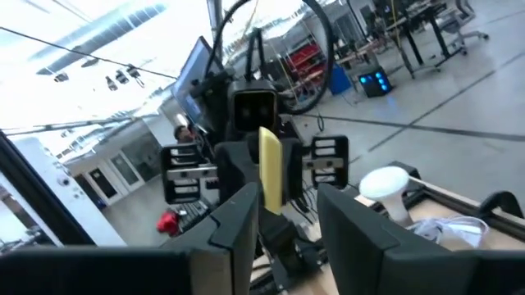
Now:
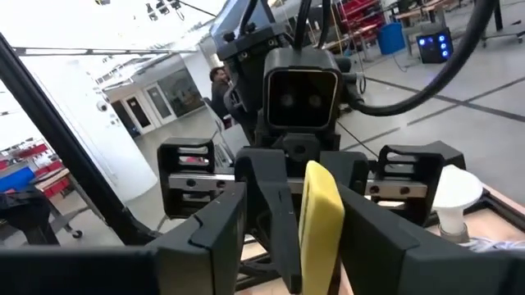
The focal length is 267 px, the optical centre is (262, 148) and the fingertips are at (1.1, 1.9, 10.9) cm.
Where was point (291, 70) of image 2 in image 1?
[246, 91]
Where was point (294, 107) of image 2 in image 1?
[250, 117]
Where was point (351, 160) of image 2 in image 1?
[290, 143]
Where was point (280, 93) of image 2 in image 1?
[240, 108]
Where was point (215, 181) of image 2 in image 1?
[201, 171]
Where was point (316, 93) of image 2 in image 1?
[264, 105]
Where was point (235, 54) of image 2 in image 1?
[202, 91]
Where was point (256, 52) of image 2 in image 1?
[216, 89]
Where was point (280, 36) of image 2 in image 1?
[233, 76]
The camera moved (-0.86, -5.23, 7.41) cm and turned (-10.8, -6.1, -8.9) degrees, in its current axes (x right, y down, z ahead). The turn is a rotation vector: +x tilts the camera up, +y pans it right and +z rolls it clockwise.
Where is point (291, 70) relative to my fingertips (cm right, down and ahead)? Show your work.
Match in image 1: (246, 91)
Lens distortion: small
Without the rotation = (246, 91) rotated by (10.8, 6.1, 8.9) degrees = (288, 36)
Parallax in y = 36 - 70 = -34 px
Pixels from centre = 36 - 148 = -112 px
Depth = (focal length * move down - pixels from centre * move ahead) / parallax = (267 * (-5.23) - (-112) * 7.41) / (-34) = (-1396.41 - (-829.92)) / (-34) = -566.49 / (-34) = 16.7 cm
Right of the camera = (x - centre x) * depth / focal length = (291 - 262) * 16.7 / 267 = 1.8 cm
Down from the camera = (y - centre y) * depth / focal length = (70 - 148) * 16.7 / 267 = -4.9 cm
Offset = (right, down, depth) - fingertips = (1.8, -4.9, 16.7) - (1.1, 1.9, 10.9) = (0.7, -6.8, 5.8) cm
Between the fingers? no
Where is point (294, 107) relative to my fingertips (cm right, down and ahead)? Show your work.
Match in image 1: (250, 117)
Lens distortion: small
Without the rotation = (250, 117) rotated by (10.8, 6.1, 8.9) degrees = (288, 65)
Parallax in y = 65 - 107 = -42 px
Pixels from centre = 65 - 148 = -83 px
Depth = (focal length * move down - pixels from centre * move ahead) / parallax = (267 * (-5.23) - (-83) * 7.41) / (-42) = (-1396.41 - (-615.03)) / (-42) = -781.38 / (-42) = 18.6 cm
Right of the camera = (x - centre x) * depth / focal length = (294 - 262) * 18.6 / 267 = 2.2 cm
Down from the camera = (y - centre y) * depth / focal length = (107 - 148) * 18.6 / 267 = -2.9 cm
Offset = (right, down, depth) - fingertips = (2.2, -2.9, 18.6) - (1.1, 1.9, 10.9) = (1.1, -4.8, 7.7) cm
Between the fingers? no
